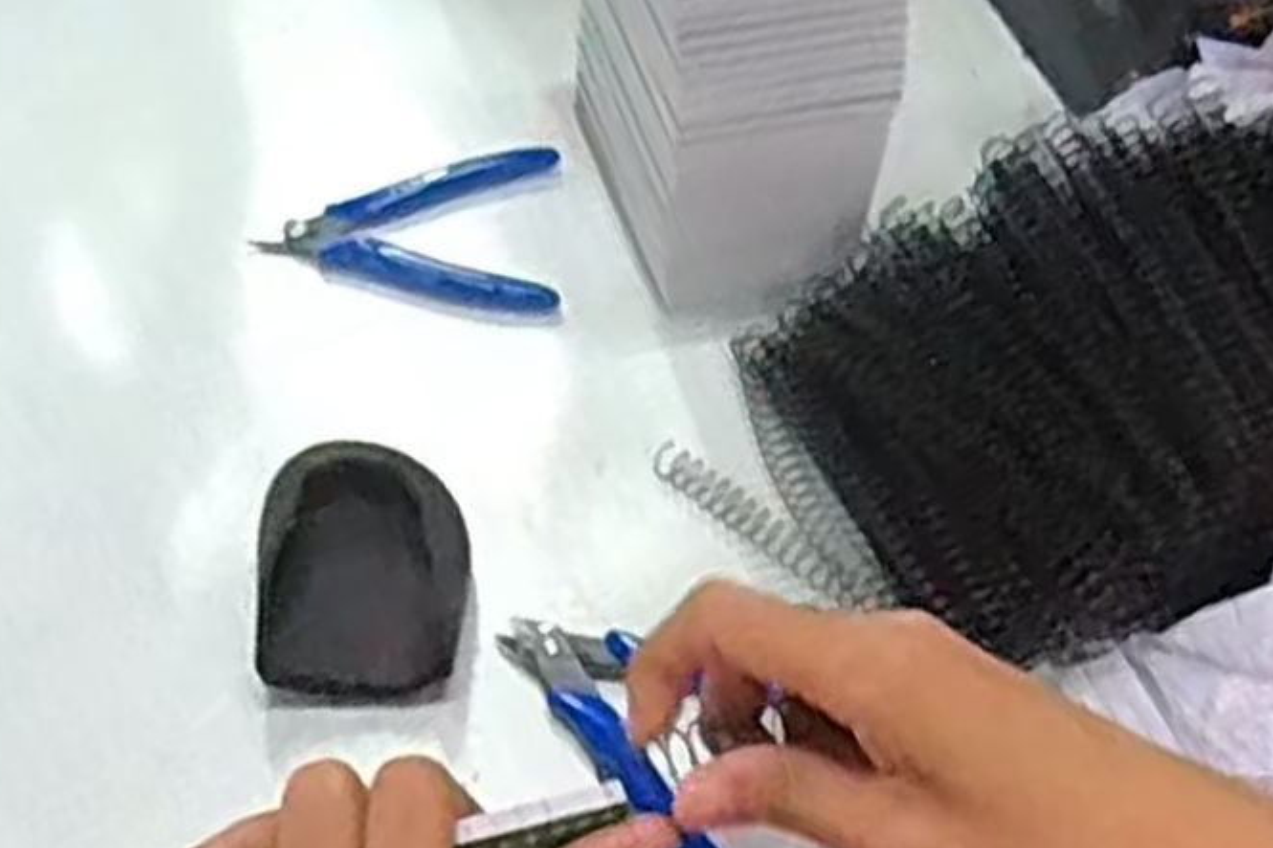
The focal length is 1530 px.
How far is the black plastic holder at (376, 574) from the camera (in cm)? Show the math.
Edges: (360, 441), (360, 706)
Real span across the line of sight ≈ 8.7 cm
Span in the image = 706 - 441 = 265 px
Distance = focal length * real span / span in the image = 1530 * 8.7 / 265 = 50.2 cm
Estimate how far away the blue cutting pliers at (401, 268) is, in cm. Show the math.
Edges: (254, 247), (558, 154)
Real span across the line of sight ≈ 12.8 cm
Span in the image = sqrt((558 - 254)^2 + (247 - 154)^2) = 318 px
Distance = focal length * real span / span in the image = 1530 * 12.8 / 318 = 61.6 cm
